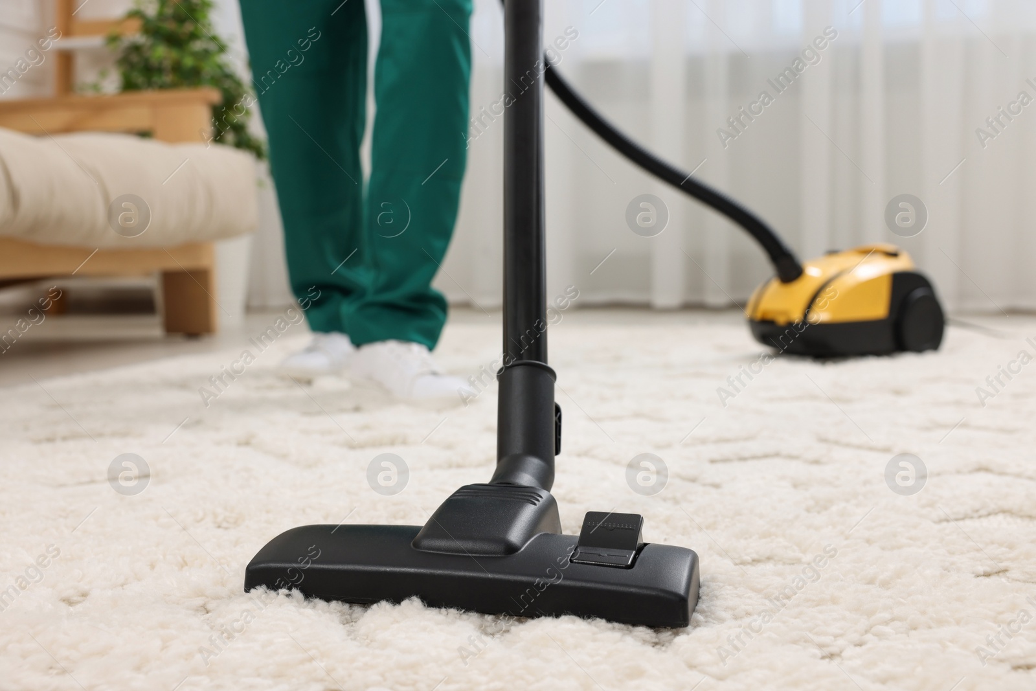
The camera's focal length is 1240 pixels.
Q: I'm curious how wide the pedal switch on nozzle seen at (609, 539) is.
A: Roughly 4.3 cm.
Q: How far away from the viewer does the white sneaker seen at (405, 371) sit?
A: About 146.8 cm from the camera.
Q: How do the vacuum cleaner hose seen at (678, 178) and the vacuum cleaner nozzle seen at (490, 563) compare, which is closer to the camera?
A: The vacuum cleaner nozzle is closest.
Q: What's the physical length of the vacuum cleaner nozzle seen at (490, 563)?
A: About 31.1 cm.
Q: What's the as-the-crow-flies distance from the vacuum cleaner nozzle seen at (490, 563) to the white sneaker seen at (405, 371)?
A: I get 61.1 cm.
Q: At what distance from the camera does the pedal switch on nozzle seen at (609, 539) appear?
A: 88.7 cm, roughly.
